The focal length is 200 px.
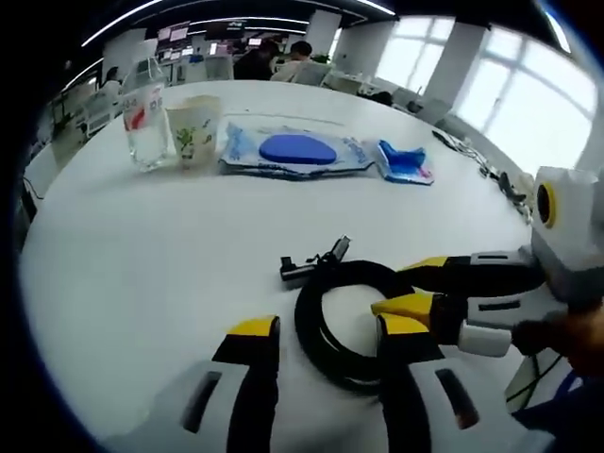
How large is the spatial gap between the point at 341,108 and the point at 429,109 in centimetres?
168.5

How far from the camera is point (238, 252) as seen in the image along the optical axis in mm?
149

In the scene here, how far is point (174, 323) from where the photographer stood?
9.8 centimetres

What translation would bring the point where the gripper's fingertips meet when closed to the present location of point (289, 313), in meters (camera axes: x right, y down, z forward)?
(-0.020, 0.005, 0.005)

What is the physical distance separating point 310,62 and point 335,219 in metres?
1.974

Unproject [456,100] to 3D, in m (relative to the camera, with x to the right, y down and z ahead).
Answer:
(1.755, -1.729, 1.725)

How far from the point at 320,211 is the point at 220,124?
0.279 metres

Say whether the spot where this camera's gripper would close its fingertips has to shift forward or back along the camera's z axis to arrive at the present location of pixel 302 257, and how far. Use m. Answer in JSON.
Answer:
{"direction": "forward", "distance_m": 0.039}

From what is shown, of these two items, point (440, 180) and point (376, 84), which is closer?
point (440, 180)

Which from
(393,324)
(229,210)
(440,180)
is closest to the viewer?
(393,324)

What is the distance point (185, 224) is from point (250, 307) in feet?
0.325

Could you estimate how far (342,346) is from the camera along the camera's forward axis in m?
0.111

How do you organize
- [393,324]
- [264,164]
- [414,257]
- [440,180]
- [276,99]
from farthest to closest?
[276,99], [440,180], [264,164], [414,257], [393,324]

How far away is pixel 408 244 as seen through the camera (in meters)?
0.206

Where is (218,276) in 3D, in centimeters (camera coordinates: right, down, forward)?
(-7.7, 3.2, 13.2)

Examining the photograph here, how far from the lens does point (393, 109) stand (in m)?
0.901

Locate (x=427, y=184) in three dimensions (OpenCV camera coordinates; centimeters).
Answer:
(19.7, -9.1, 32.9)

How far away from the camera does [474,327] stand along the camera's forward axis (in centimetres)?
7.2

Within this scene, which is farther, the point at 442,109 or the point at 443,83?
the point at 443,83

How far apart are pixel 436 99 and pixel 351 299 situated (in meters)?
2.291

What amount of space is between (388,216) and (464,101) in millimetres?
2754

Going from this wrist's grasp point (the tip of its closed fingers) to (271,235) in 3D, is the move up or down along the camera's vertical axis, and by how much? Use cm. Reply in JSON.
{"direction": "up", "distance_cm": 4.8}

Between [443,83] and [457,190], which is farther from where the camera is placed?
[443,83]

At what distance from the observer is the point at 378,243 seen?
19.5 centimetres

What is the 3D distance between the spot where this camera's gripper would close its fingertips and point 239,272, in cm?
6.5

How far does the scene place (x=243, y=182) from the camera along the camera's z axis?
206 millimetres

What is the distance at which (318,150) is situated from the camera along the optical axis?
269mm
